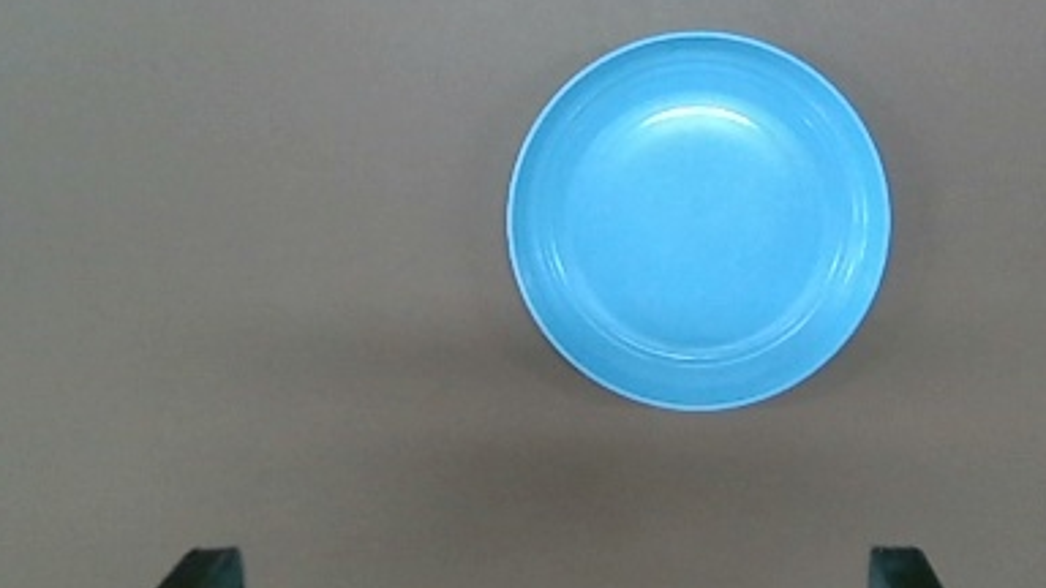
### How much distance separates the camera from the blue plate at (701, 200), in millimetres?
562

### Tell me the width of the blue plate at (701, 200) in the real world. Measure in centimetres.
19.5

